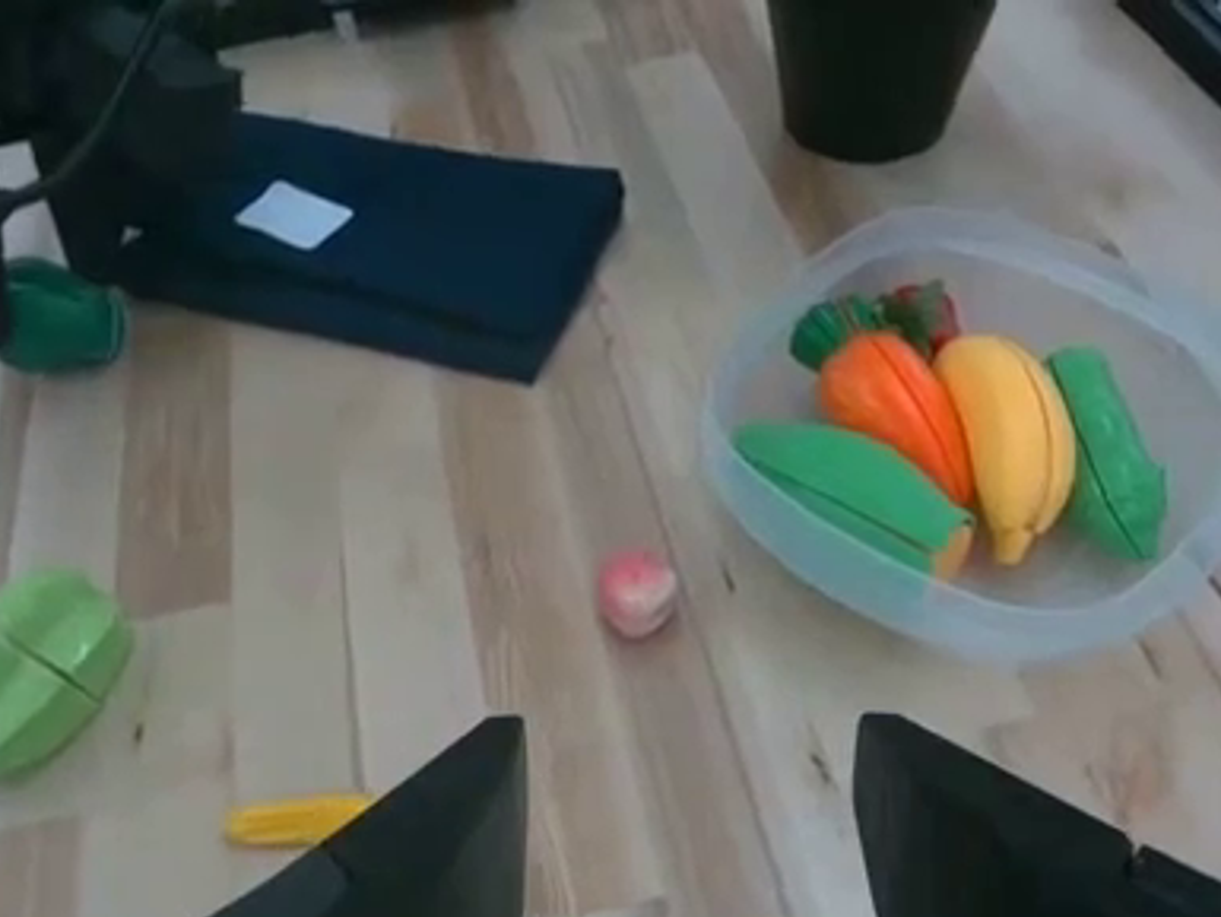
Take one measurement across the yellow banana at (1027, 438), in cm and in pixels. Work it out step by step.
Real size ≈ 3.5 cm
Edge pixels: (971, 456), (1071, 425)
Size in pixels = sqrt((1071 - 971)^2 + (456 - 425)^2) = 105 px
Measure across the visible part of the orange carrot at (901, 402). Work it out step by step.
Real size ≈ 5.8 cm
Edge pixels: (831, 355), (965, 446)
Size in pixels = sqrt((965 - 831)^2 + (446 - 355)^2) = 162 px
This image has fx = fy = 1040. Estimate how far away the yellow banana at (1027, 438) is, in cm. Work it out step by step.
Depth = focal length * real size / size in pixels = 1040 * 3.5 / 105 = 34.7 cm
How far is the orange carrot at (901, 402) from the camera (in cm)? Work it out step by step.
Depth = focal length * real size / size in pixels = 1040 * 5.8 / 162 = 37.2 cm
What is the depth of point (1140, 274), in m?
0.428
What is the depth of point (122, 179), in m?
0.447
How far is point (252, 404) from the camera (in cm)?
44.6
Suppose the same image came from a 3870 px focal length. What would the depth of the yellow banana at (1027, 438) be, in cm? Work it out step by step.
Depth = focal length * real size / size in pixels = 3870 * 3.5 / 105 = 129.0 cm
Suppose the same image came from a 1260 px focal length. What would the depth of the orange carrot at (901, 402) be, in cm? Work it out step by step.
Depth = focal length * real size / size in pixels = 1260 * 5.8 / 162 = 45.1 cm
